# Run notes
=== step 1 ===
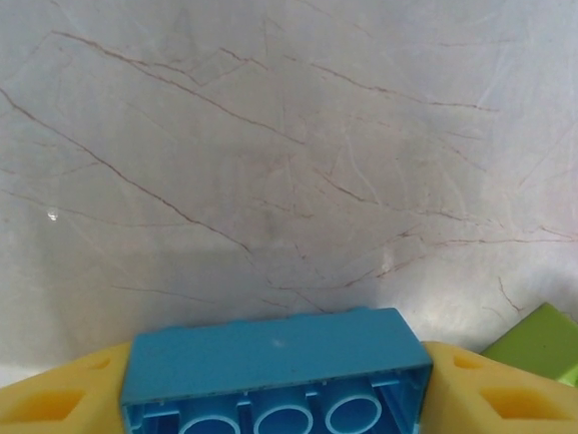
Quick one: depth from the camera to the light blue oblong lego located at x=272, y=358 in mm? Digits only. 82
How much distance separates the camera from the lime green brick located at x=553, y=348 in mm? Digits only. 108
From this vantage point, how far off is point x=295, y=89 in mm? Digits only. 78
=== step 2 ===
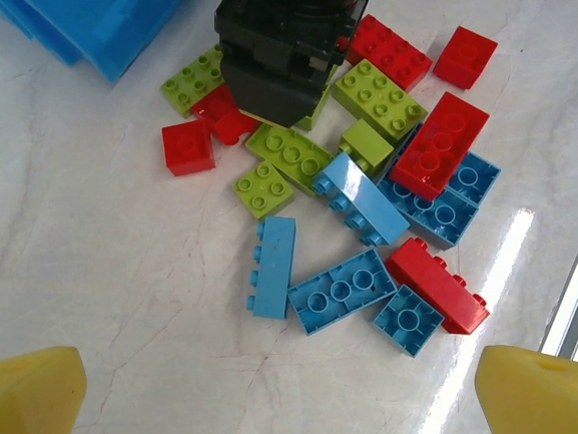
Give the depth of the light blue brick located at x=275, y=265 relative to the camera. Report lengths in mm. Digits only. 244
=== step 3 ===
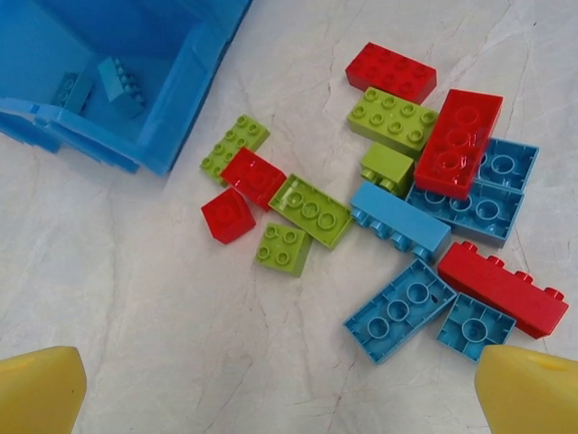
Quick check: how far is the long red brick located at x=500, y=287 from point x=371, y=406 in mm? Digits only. 107
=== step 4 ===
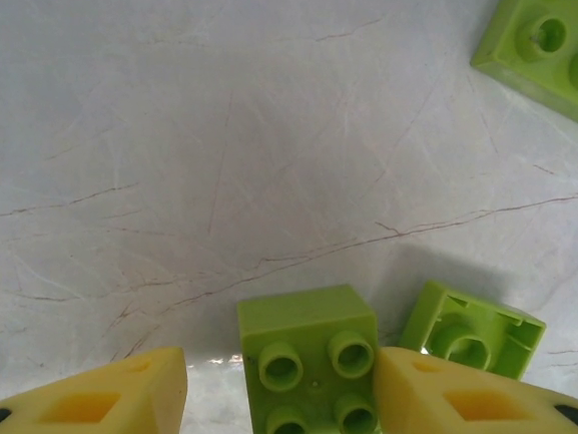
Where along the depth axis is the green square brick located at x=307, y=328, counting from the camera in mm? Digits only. 91
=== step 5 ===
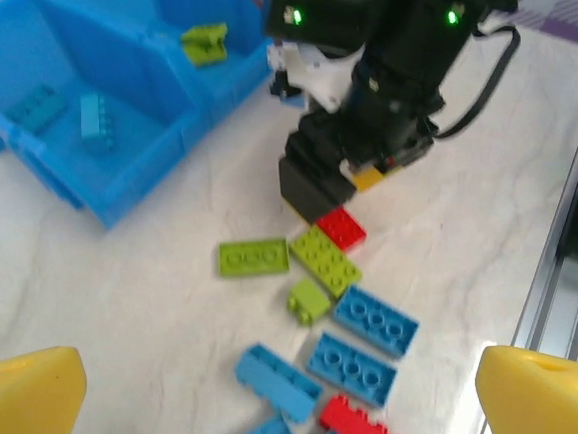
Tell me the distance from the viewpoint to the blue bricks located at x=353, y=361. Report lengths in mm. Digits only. 304
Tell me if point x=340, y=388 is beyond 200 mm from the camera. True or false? true
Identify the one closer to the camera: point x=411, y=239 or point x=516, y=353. point x=516, y=353
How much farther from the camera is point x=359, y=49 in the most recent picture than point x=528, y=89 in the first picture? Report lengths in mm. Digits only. 139
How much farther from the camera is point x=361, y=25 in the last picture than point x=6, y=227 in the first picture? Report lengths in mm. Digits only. 137
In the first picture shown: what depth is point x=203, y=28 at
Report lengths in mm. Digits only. 70
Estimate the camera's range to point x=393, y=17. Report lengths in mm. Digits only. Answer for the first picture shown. 76
